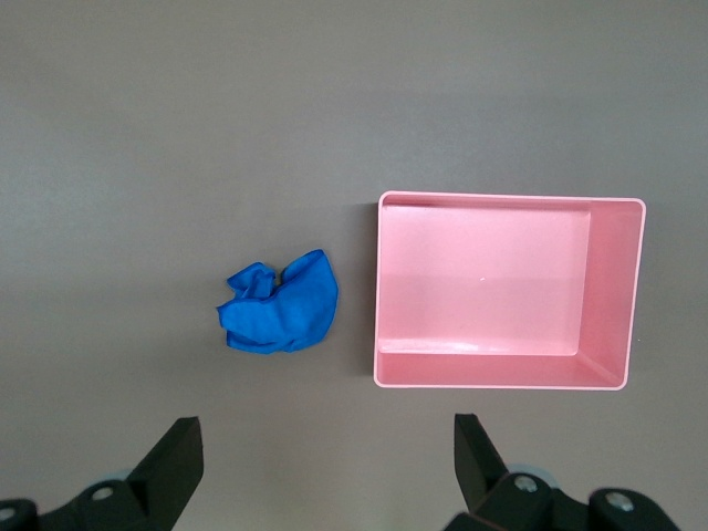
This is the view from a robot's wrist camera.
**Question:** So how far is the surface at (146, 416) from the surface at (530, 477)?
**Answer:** 67.1 cm

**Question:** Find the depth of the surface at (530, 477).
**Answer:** 10.6 cm

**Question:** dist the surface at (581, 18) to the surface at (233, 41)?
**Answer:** 47.0 cm

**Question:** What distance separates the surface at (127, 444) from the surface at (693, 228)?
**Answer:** 90.0 cm

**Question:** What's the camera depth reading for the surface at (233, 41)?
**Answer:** 57.1 cm

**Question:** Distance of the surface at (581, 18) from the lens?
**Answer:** 57.3 cm

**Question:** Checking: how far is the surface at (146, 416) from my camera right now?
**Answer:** 64.4 cm

